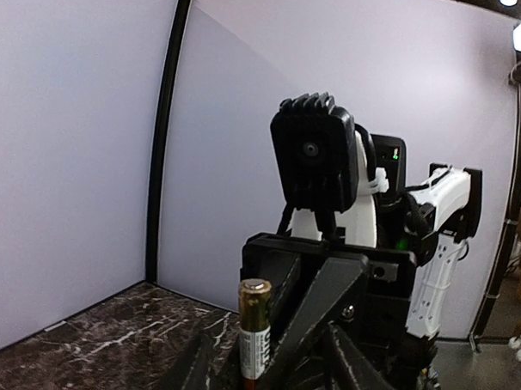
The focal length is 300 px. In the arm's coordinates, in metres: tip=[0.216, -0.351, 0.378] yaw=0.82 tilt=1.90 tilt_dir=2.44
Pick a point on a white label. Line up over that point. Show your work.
White label: pixel (254, 343)
Where the gripper would land: (269, 344)
Offset right in the picture ≈ -0.006 m
Offset up in the picture ≈ -0.005 m
Picture right, in the arm's axes = (cos(yaw), sin(yaw)) = (cos(0.82), sin(0.82)) = (0.682, 0.731)
Picture up, in the arm's axes = (-sin(yaw), cos(yaw)) = (-0.731, 0.682)
Move = offset right * picture right + offset up * picture up = -0.006 * (0.682, 0.731) + (-0.005) * (-0.731, 0.682) = (0.000, -0.008) m
Goal = tip + move = (0.216, -0.351) + (0.000, -0.008) = (0.216, -0.359) m
Length of the move = sqrt(0.000^2 + (-0.008)^2) = 0.008 m
Lined up before moving (within 0.02 m)? 0.008 < 0.02, so yes
